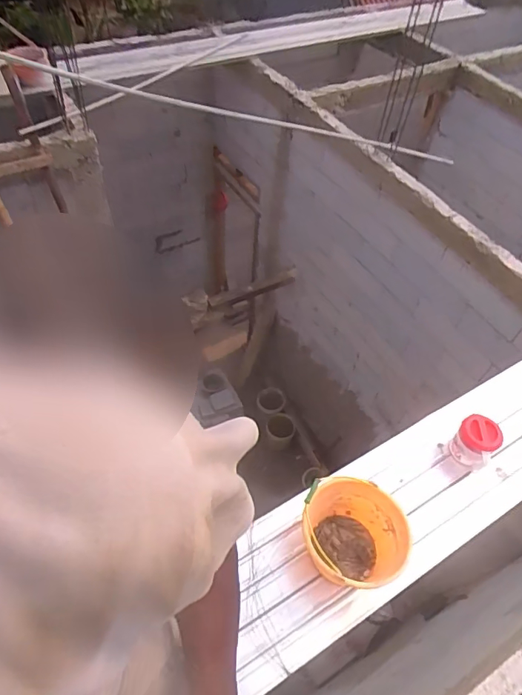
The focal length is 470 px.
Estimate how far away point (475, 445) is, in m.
1.522
